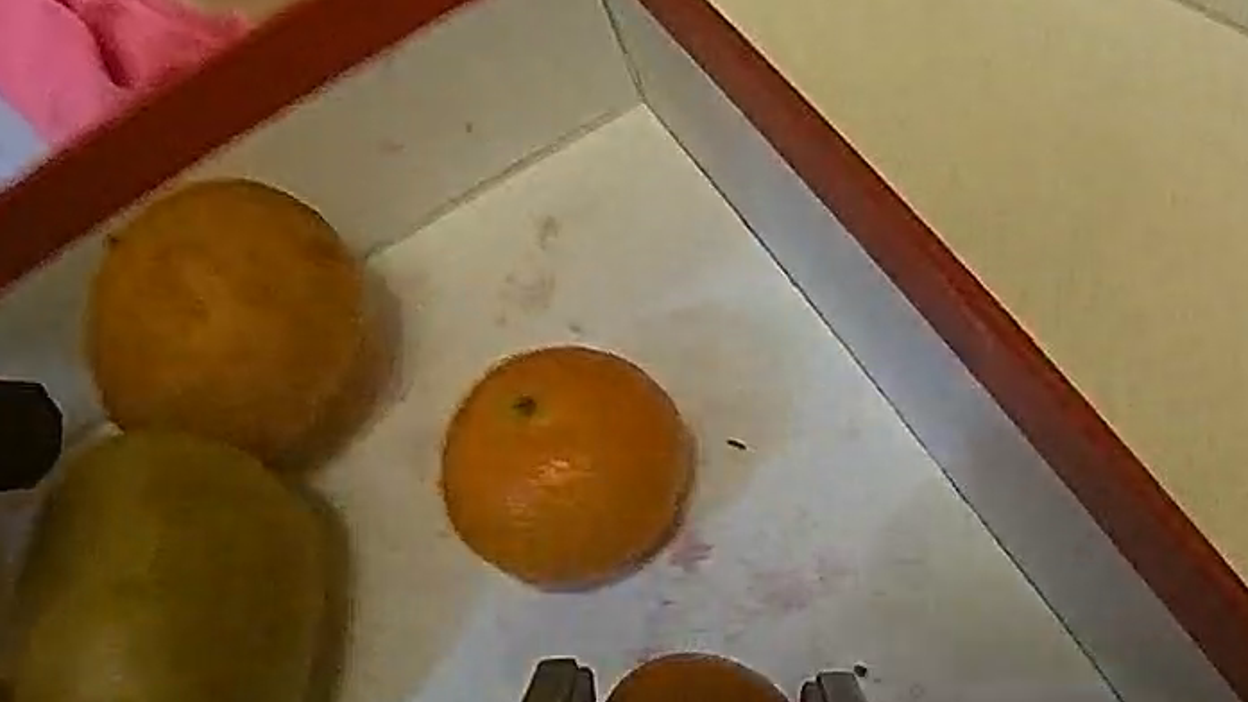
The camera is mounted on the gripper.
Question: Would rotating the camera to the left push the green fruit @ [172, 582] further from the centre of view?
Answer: no

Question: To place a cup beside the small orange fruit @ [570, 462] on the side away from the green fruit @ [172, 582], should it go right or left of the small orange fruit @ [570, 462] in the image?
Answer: right

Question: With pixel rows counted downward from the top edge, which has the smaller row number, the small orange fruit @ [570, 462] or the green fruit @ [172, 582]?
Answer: the small orange fruit

